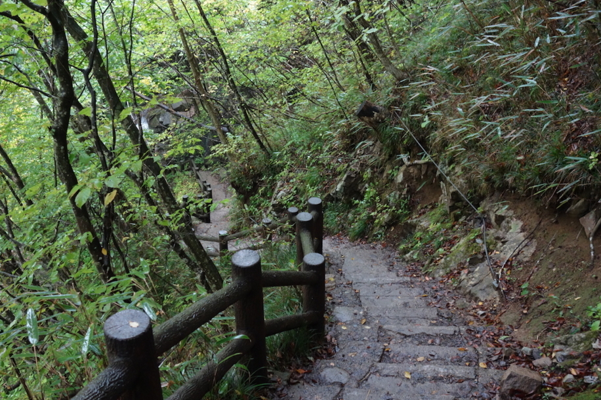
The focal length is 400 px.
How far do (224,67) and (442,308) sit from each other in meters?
8.39

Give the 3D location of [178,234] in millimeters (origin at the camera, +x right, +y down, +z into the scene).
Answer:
(-1423, 400, 4638)

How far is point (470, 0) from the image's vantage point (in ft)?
20.8

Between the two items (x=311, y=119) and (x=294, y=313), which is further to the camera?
(x=311, y=119)

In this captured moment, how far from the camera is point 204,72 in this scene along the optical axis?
488 inches

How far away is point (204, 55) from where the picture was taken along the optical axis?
1182 centimetres

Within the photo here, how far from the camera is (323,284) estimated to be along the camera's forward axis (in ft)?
12.2

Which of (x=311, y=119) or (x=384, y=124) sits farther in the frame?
(x=311, y=119)

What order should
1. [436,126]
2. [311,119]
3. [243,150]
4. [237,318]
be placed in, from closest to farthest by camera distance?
[237,318]
[436,126]
[311,119]
[243,150]

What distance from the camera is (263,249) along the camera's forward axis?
6.32 metres

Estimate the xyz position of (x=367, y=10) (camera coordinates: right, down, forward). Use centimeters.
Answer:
(142, -401, 855)

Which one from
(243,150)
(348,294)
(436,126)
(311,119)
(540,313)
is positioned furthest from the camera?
(243,150)

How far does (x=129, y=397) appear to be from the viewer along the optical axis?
5.80 ft

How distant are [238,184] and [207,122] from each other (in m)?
5.64

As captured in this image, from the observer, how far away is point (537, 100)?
14.6 ft

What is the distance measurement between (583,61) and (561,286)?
2.35 meters

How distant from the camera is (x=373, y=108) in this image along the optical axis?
7378 millimetres

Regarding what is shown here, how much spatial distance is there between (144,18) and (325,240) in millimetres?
5043

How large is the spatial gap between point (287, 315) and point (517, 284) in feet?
7.99

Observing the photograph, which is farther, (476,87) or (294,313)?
(476,87)

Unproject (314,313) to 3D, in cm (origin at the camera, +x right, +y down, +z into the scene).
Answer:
(13, 104, 369)

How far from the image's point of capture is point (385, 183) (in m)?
7.76

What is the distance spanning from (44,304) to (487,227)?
4.77 meters
